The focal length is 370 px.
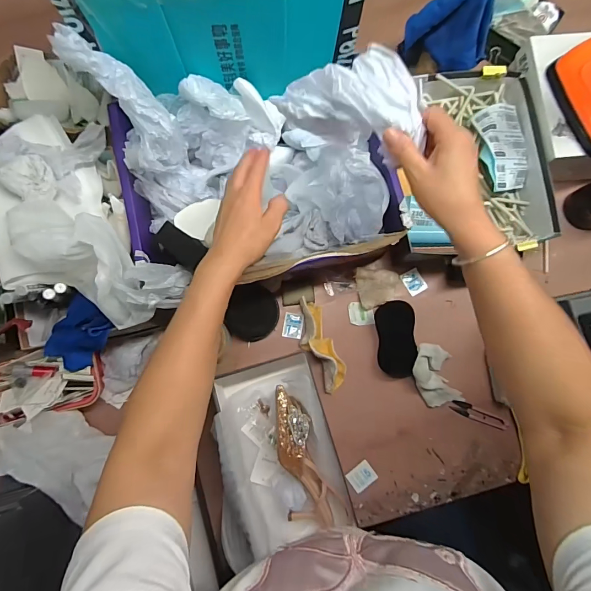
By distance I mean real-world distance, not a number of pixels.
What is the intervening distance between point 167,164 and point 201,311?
262mm

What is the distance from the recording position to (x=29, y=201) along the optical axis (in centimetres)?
53.2

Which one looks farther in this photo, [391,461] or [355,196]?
[391,461]

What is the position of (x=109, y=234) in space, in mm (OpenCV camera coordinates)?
(-258, -85, 509)

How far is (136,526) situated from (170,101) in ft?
1.802

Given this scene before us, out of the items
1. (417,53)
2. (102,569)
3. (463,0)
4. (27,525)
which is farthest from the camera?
(417,53)

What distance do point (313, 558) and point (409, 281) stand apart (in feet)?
1.596

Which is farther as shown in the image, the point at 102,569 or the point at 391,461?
the point at 391,461

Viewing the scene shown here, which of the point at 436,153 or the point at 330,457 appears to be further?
the point at 330,457

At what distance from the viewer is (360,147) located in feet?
1.733

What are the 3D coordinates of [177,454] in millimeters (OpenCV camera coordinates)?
(-111, 149, 345)

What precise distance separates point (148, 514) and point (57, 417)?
0.416 metres

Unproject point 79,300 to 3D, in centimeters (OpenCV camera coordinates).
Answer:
(-32.7, 0.8, 55.6)

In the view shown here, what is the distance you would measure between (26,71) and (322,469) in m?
0.807

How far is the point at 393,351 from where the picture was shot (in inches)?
25.72

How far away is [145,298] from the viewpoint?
0.493 meters

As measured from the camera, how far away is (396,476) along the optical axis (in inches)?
24.94

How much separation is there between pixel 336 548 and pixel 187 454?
16.0 cm

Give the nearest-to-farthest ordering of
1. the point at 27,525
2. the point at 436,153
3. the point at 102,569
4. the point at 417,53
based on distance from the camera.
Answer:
the point at 102,569, the point at 436,153, the point at 27,525, the point at 417,53

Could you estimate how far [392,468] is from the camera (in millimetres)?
638

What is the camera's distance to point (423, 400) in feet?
2.121

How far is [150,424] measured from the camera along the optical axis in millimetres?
341

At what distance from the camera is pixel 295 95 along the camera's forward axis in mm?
412
